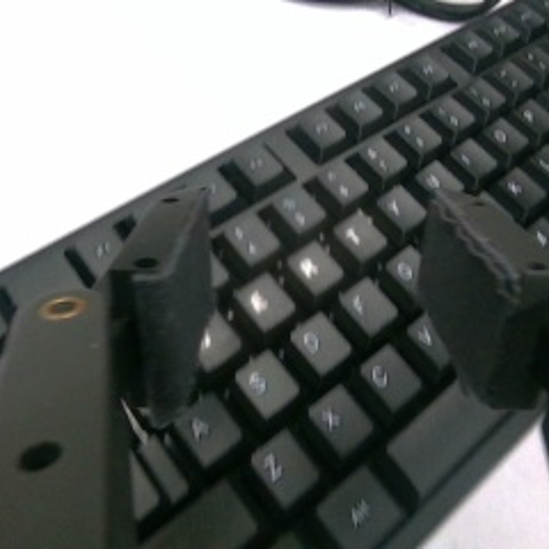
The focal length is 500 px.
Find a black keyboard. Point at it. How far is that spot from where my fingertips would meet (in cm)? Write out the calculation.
Where the fingertips would meet: pixel (305, 253), depth ≈ 10.8 cm
Black keyboard: pixel (332, 442), depth ≈ 12.6 cm
Ahead = object depth − fingertip depth = 12.6 − 10.8 = 1.8 cm
Right of the fingertips ≈ 0.8 cm
Down from the fingertips ≈ 4.7 cm
Total distance = √(ahead² + right² + down²) = √(1.8² + 0.8² + 4.7²) = 5.1 cm
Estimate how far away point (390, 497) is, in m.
0.123
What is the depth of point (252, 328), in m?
0.139
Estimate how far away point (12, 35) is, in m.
0.213
